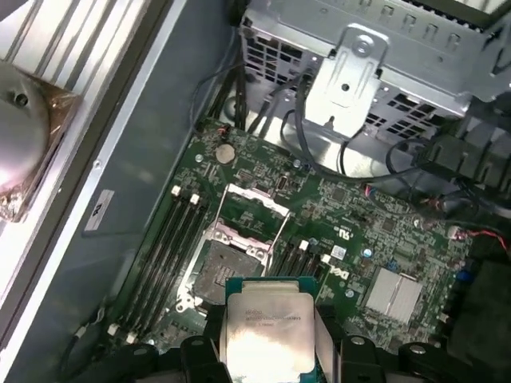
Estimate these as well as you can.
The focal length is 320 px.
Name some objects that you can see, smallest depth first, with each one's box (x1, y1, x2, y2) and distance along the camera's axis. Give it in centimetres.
1. silver heatsink: [366, 268, 422, 323]; 30.5 cm
2. green computer motherboard: [111, 121, 470, 352]; 30.7 cm
3. gray rounded metal object: [0, 61, 50, 192]; 31.8 cm

